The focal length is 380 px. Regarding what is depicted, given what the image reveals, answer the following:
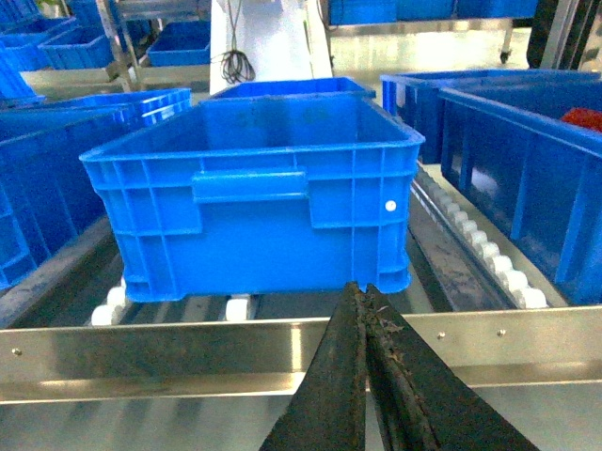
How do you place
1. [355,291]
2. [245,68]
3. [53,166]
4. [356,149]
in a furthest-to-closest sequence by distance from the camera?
[245,68] > [53,166] > [356,149] > [355,291]

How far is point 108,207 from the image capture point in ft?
1.207

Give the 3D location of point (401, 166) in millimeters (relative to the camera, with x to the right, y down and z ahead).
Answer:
(87, -60, 345)

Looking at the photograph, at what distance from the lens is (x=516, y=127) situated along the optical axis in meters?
0.467

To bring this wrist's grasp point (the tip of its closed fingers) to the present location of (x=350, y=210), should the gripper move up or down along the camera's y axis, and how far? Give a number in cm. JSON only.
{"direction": "up", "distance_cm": 4.4}

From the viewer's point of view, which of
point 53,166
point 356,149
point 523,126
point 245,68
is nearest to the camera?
point 356,149

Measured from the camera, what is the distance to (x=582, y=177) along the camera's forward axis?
35.0 cm

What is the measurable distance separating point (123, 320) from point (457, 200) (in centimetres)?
59.9

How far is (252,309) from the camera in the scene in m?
0.417

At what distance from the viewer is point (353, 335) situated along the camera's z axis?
3.30 inches

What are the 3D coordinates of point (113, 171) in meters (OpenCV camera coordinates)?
(-0.178, -0.057, 0.347)

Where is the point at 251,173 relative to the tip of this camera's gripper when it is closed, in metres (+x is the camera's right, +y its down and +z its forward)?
(-0.058, -0.076, 0.234)

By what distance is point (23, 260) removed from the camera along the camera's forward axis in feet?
1.558

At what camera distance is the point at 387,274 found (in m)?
0.397

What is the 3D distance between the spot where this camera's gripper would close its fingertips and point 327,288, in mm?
309

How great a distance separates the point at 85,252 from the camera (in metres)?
0.498

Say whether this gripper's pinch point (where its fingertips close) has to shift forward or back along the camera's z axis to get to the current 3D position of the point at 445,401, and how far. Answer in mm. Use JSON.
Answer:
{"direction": "back", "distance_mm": 41}

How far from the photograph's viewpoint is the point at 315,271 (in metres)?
0.395

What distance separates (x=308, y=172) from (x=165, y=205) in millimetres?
141

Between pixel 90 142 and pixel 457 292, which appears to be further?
pixel 90 142

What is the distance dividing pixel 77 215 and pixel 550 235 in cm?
65.4

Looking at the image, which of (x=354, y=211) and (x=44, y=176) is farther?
(x=44, y=176)

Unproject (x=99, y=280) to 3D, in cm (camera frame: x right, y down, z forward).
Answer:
(-28.4, 6.6, 51.4)

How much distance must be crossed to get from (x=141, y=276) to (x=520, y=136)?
1.560ft

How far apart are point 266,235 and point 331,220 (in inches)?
2.60

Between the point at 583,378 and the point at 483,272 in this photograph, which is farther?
the point at 483,272

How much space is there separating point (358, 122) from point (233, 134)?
248mm
